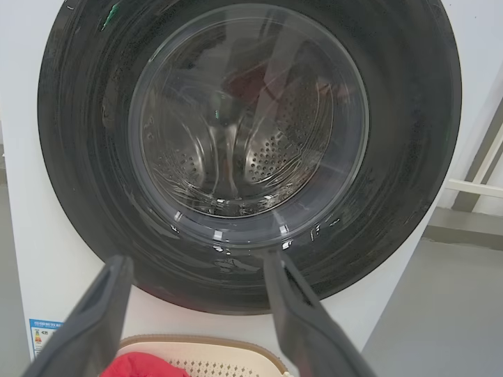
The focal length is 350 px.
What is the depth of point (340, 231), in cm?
44.2
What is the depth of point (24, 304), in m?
0.50
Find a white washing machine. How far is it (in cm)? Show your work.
Pixel: (241, 96)
Opposite edges: (5, 157), (451, 157)
Apparent span = 451 - 5 = 446 px
Real span ≈ 50.6 cm
Distance from the camera = focal length * real span / apparent span = 350 * 50.6 / 446 = 39.7 cm
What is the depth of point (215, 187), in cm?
47.4
